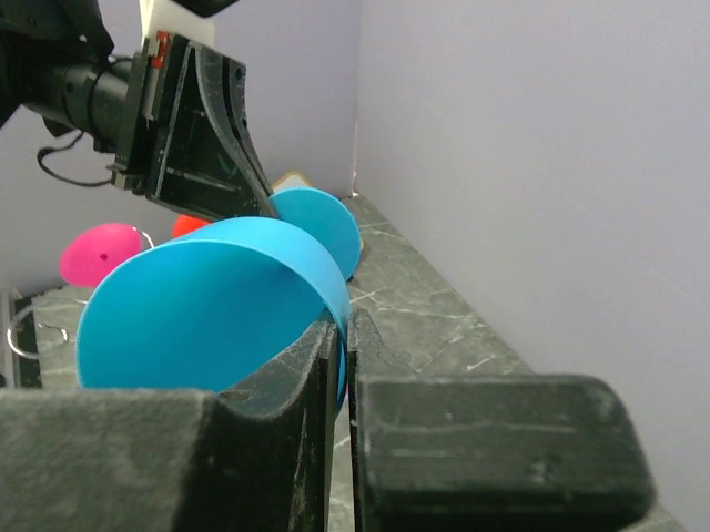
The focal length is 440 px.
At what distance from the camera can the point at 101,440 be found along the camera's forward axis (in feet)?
0.10

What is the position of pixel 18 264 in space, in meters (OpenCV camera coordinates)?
(-0.609, 0.003, 0.762)

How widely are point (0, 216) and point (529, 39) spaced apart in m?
0.84

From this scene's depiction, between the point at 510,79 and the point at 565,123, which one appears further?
the point at 510,79

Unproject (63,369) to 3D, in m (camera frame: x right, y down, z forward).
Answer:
(-0.475, 0.169, 0.684)

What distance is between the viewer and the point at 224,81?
265 mm

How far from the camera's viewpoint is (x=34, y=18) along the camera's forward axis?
0.826 ft

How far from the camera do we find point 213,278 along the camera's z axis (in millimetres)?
172

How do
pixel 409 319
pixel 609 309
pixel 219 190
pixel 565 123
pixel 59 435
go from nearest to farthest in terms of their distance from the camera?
1. pixel 59 435
2. pixel 219 190
3. pixel 565 123
4. pixel 609 309
5. pixel 409 319

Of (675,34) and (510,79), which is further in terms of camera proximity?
(510,79)

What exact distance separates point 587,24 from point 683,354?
1.302 ft

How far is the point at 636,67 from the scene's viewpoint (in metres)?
0.46

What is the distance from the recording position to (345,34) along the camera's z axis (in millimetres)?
818

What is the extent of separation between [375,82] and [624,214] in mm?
540

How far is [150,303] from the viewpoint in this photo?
15.2 cm

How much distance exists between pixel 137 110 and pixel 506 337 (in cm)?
69.4

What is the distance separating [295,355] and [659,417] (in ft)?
2.11

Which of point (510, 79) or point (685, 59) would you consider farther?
point (510, 79)

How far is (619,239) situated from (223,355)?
0.52m

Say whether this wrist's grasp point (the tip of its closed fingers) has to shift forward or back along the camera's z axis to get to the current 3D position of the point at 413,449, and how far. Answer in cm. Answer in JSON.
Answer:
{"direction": "back", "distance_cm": 11.7}

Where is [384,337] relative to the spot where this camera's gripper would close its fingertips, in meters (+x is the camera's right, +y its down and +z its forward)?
(0.040, 0.115, 0.625)

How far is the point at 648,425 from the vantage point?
585mm

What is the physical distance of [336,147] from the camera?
3.216ft

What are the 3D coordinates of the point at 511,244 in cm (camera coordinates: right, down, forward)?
(23.7, -2.9, 69.4)

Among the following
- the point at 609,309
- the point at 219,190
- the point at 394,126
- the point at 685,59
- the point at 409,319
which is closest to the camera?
the point at 219,190

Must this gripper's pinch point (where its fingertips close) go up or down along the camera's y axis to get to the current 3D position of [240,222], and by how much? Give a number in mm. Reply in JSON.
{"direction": "up", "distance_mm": 32}

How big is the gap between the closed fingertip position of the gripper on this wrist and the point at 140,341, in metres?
0.08
